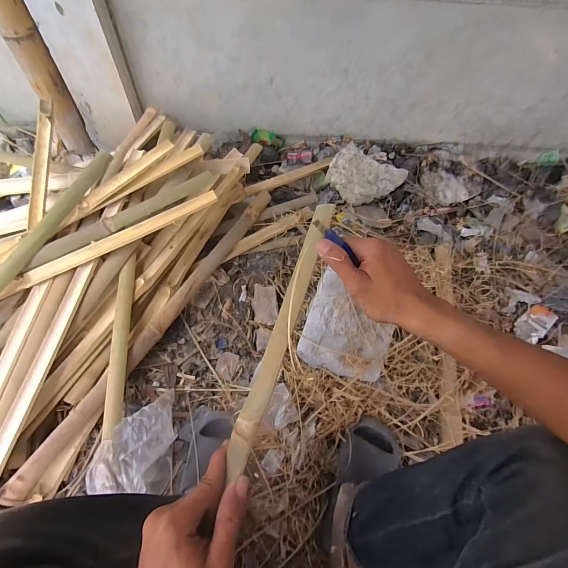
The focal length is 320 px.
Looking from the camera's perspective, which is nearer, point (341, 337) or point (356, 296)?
point (356, 296)

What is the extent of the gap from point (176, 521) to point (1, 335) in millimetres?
672

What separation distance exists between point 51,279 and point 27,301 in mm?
72

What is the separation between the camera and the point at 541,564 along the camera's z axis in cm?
27.2

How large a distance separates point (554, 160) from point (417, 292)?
1201 mm

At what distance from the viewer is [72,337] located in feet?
2.23

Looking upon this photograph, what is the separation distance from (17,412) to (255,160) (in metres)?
0.92

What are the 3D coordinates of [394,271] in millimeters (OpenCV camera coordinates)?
(115, -12, 343)

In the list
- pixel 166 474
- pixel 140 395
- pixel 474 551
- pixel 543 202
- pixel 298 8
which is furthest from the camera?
pixel 543 202

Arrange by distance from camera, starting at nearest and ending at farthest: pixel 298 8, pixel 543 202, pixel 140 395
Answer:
pixel 140 395 < pixel 298 8 < pixel 543 202

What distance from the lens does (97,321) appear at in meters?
0.72

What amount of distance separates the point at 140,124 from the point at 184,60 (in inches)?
8.62

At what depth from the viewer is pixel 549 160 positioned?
1.16 meters

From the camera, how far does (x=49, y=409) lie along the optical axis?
2.094 feet

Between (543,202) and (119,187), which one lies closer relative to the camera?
(119,187)

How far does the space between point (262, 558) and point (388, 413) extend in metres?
0.39

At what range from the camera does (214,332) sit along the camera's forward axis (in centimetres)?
81.9

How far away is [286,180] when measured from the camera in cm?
102.0

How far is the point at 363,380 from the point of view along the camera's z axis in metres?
0.74

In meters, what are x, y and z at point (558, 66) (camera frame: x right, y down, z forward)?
(0.757, -0.599, 0.942)

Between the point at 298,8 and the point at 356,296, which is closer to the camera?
the point at 356,296

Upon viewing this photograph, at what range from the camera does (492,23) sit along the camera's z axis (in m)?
0.85

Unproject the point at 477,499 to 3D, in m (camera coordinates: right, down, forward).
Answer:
(0.204, 0.229, 0.346)
